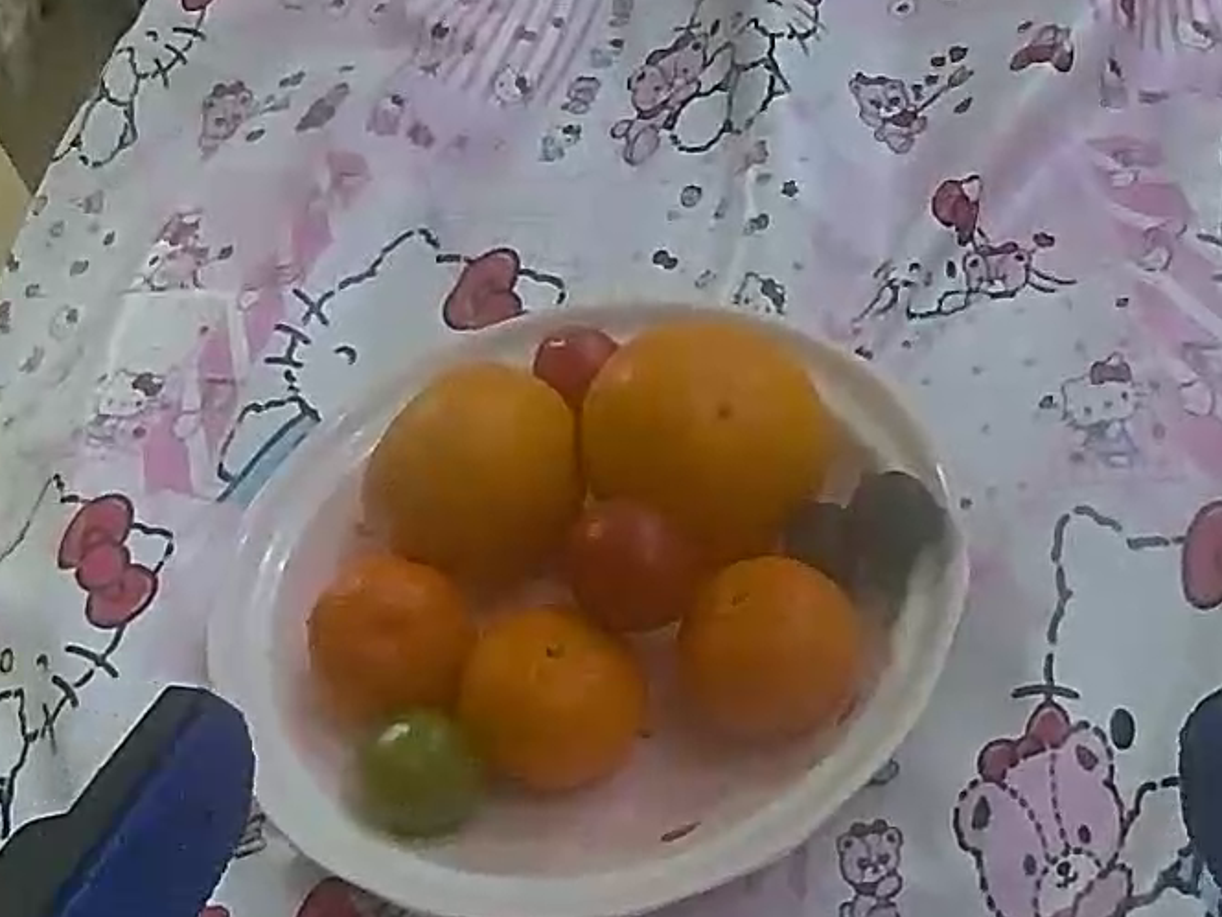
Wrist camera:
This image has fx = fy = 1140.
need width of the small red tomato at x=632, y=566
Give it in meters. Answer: Around 0.032 m, I'd say.
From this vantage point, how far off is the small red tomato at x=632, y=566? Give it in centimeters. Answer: I'd estimate 26.0 cm.
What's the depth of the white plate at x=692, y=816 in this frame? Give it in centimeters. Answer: About 24.3 cm.
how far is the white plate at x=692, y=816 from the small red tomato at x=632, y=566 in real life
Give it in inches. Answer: Close to 2.3 in.
